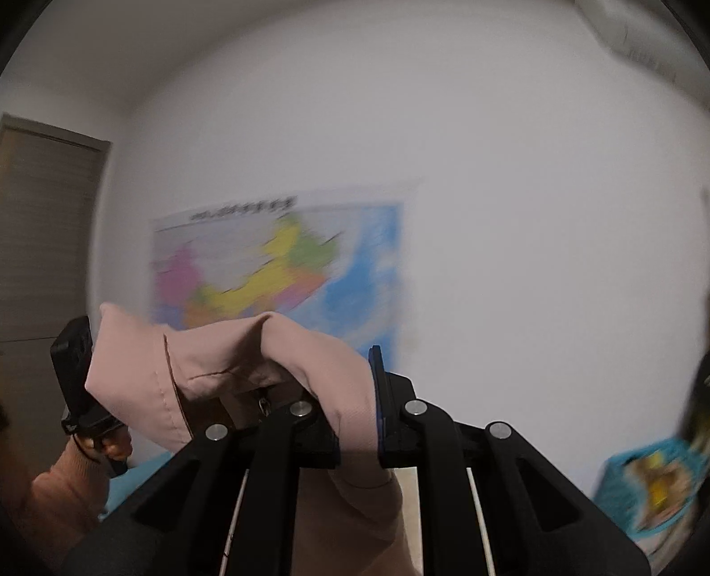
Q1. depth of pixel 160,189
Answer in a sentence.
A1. The camera is 85.3 centimetres from pixel 160,189.

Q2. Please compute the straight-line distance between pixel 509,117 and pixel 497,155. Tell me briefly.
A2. Around 11.8 centimetres, point to point.

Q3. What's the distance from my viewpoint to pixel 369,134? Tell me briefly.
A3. Around 57.6 centimetres.

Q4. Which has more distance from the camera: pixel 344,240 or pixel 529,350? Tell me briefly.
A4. Farther: pixel 344,240

